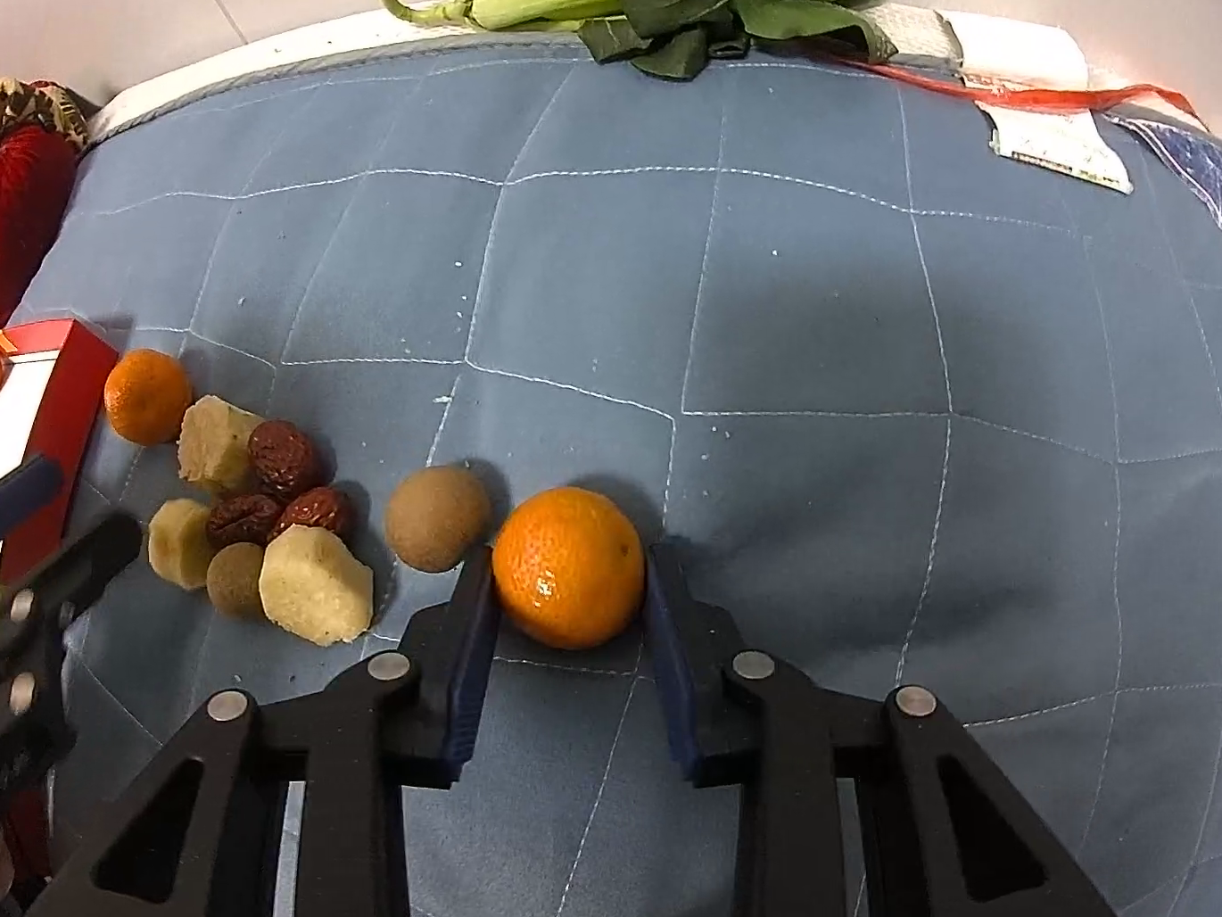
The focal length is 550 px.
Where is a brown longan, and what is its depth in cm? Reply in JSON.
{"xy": [438, 517], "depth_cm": 12.0}
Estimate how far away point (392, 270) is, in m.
0.163
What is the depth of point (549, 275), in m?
0.149
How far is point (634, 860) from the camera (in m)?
0.090
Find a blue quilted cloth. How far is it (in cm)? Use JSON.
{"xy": [864, 326], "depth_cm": 12.3}
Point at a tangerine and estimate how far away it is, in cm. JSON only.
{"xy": [570, 593], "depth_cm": 10.2}
